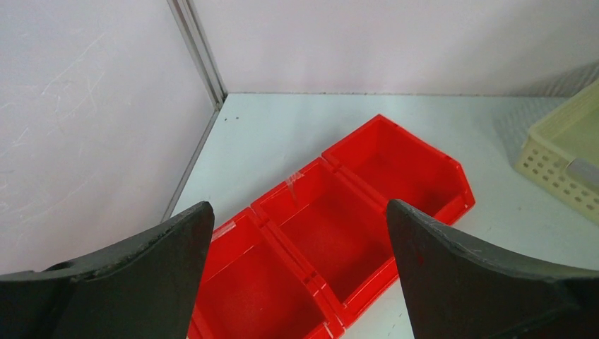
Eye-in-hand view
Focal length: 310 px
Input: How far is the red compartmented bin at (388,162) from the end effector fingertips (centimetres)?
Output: ~37.2 cm.
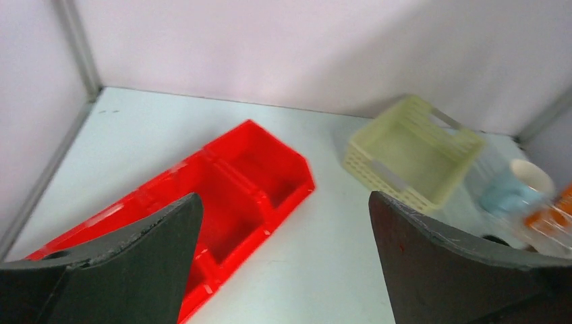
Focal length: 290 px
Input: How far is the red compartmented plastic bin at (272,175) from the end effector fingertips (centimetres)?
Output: ~43.3 cm.
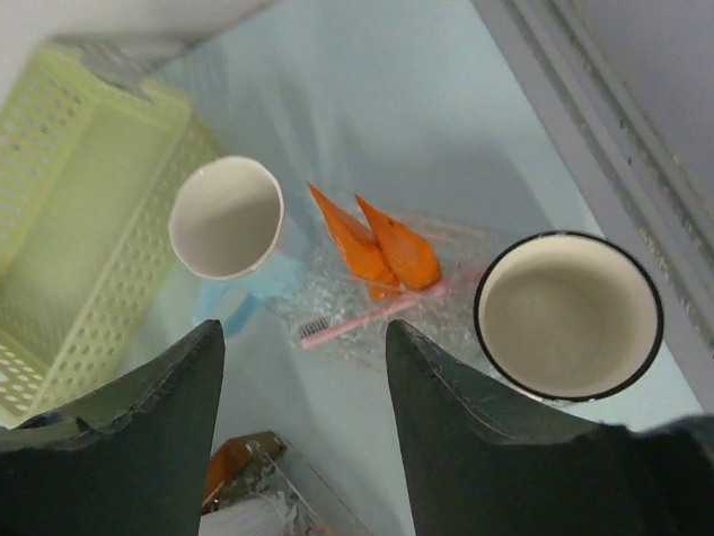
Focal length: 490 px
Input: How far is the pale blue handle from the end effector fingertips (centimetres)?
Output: ~17.2 cm.
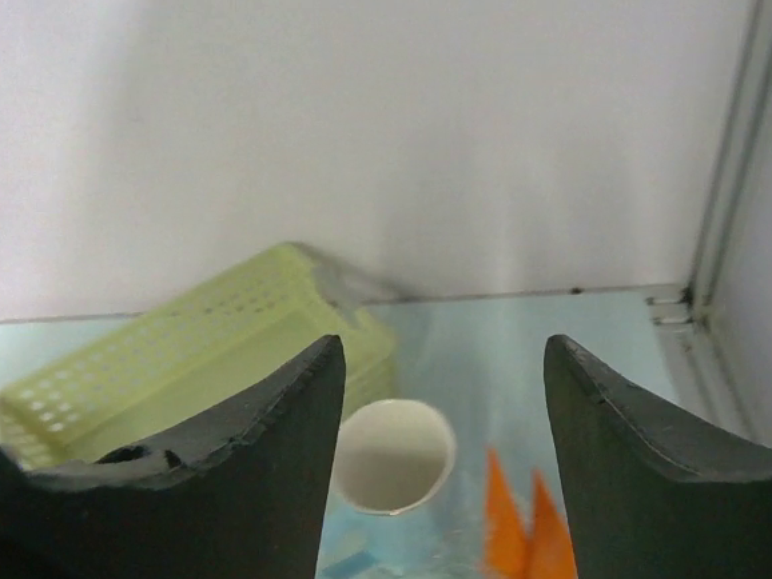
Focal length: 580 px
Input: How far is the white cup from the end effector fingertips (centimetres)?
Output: ~27.7 cm.
